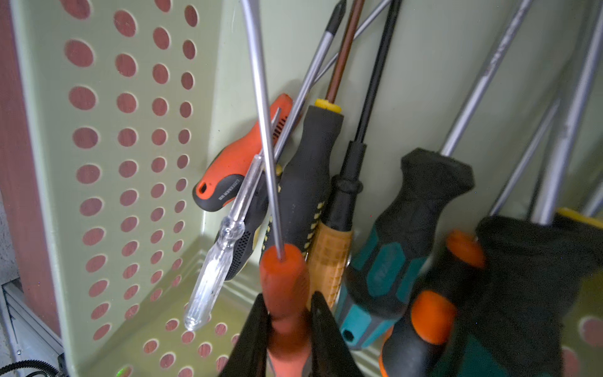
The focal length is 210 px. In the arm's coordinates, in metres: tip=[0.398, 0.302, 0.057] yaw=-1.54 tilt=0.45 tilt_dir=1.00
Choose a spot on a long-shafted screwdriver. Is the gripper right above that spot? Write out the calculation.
Long-shafted screwdriver: pixel (306, 176)
Where the gripper would land: (295, 306)
Error right in the image: about -0.002 m
Error up in the image: about 0.052 m
Image right, in the arm's axes = (cos(yaw), sin(yaw)) = (cos(-1.54), sin(-1.54)) = (0.031, -1.000)
Image up, in the arm's axes = (-sin(yaw), cos(yaw)) = (1.000, 0.031)
Move = error right * image right + error up * image up = -0.002 * (0.031, -1.000) + 0.052 * (1.000, 0.031) = (0.052, 0.004) m
Target = tip + move = (0.398, 0.302) + (0.052, 0.004) = (0.450, 0.306) m
Length of the move = sqrt(0.052^2 + 0.004^2) = 0.052 m
Lined up (within 0.02 m)? 0.052 >= 0.02, so no
